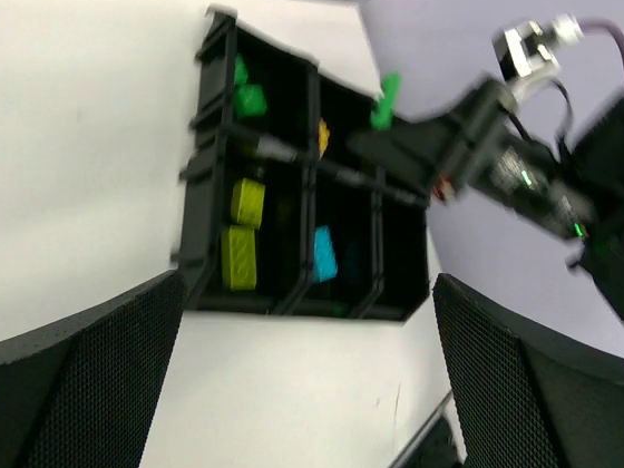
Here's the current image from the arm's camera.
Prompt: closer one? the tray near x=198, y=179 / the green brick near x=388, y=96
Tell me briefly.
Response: The green brick, I think.

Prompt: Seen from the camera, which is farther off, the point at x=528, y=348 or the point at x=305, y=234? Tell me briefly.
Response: That's the point at x=305, y=234.

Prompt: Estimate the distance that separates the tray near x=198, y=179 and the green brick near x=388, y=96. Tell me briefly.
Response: They're about 0.213 m apart.

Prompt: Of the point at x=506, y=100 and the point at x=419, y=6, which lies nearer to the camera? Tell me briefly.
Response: The point at x=506, y=100 is in front.

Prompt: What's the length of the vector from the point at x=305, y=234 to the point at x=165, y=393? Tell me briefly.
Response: Estimated: 0.213 m.

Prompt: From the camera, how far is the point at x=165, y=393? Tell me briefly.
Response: It's 0.428 m away.

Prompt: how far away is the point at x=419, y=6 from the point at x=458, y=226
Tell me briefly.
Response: 0.381 m or so.

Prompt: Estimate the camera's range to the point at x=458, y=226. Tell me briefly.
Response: Somewhere near 0.786 m.

